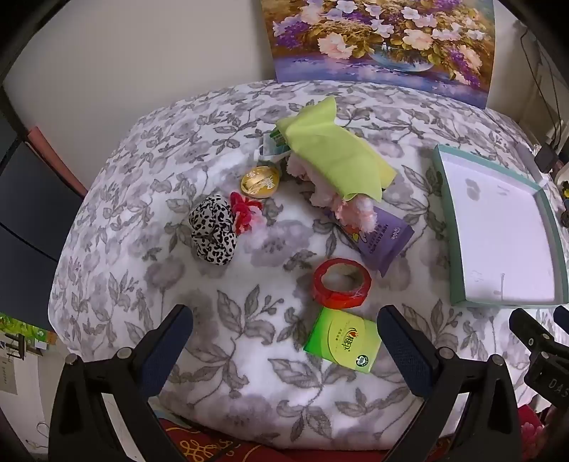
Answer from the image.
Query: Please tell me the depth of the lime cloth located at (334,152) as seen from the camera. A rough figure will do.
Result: 18 cm
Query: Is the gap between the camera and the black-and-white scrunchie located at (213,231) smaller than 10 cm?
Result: no
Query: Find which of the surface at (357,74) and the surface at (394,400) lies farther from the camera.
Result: the surface at (357,74)
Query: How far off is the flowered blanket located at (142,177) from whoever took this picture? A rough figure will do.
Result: 37 cm
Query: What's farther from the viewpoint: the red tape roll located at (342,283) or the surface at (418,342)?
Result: the red tape roll located at (342,283)
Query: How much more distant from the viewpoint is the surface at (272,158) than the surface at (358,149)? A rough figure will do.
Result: 7 cm
